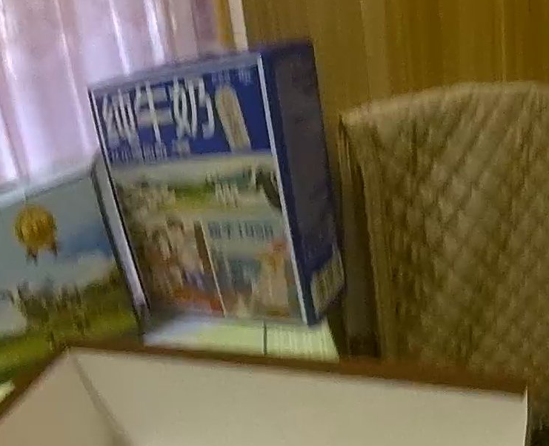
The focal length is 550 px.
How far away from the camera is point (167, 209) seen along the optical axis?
574 millimetres

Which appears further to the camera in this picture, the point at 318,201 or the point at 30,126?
the point at 30,126

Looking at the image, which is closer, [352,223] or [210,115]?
[210,115]

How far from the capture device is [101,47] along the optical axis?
136.4 cm

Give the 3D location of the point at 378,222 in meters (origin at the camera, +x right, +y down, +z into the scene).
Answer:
(0.114, -0.001, 0.611)

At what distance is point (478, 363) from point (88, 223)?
1.660ft

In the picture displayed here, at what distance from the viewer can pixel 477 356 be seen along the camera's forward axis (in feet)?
2.19

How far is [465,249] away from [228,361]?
0.38 metres

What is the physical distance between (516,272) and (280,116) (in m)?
0.37

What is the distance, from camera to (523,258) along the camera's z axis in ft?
2.10

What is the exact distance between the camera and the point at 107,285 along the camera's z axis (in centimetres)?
57.1

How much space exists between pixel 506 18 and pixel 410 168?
23.1 cm

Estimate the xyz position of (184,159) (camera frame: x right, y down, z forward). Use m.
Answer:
(-0.088, -0.064, 0.538)

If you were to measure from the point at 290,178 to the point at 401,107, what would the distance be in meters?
0.18

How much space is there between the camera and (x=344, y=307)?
63.6 centimetres

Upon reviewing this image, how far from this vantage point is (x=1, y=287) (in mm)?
543

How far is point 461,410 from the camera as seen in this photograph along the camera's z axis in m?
0.27

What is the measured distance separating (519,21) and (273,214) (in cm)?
39.1

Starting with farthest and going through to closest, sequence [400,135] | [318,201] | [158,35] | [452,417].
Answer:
[158,35], [400,135], [318,201], [452,417]

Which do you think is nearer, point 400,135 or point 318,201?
point 318,201

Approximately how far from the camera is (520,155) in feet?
2.00

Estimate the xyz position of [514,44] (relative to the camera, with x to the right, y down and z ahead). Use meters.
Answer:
(0.278, -0.233, 0.615)

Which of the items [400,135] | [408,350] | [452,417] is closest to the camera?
[452,417]
